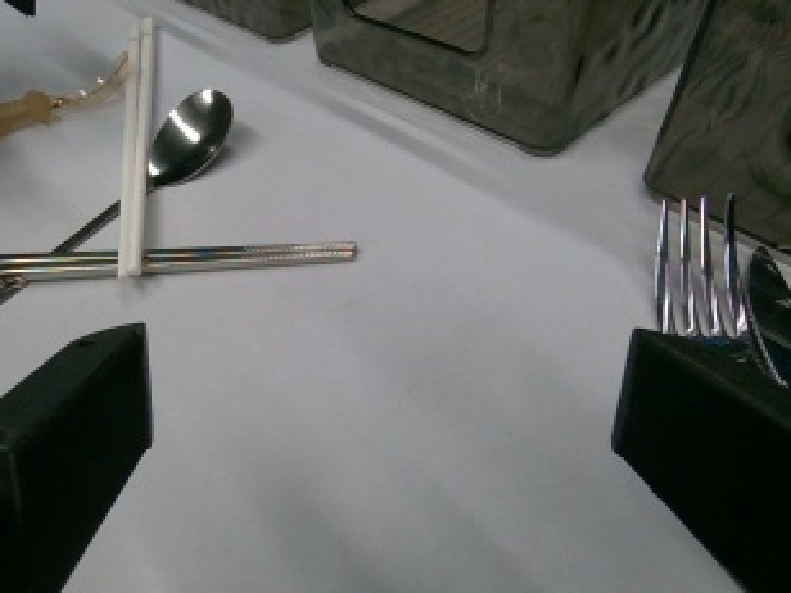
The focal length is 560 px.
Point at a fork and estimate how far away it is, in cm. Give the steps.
Location: (702, 306)
Endpoints: (656, 306), (743, 286)
Apparent size = √((743 − 656)² + (306 − 286)²) = 89 px
True size ≈ 2.5 cm
Depth = focal length × true size ÷ apparent size = 560 × 2.5 ÷ 89 = 15.7 cm
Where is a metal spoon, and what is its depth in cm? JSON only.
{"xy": [191, 134], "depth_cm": 24.1}
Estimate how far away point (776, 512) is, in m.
0.065
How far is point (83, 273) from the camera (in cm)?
21.3
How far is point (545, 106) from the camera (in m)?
0.204
